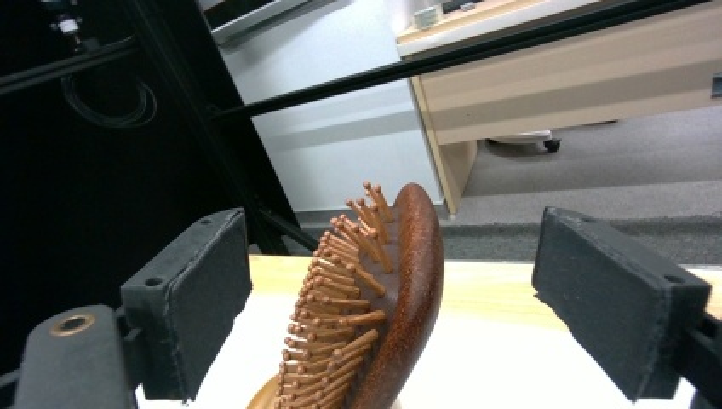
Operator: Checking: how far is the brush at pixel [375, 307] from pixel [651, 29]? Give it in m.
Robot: 1.236 metres
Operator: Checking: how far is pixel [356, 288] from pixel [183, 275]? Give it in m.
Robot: 0.064 metres
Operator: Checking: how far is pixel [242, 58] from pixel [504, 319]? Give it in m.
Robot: 1.469 metres
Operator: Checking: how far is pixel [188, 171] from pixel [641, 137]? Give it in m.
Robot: 1.881 metres
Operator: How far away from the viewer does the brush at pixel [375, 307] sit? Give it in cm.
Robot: 11.4 centimetres
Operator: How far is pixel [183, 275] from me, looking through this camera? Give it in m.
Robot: 0.068 metres
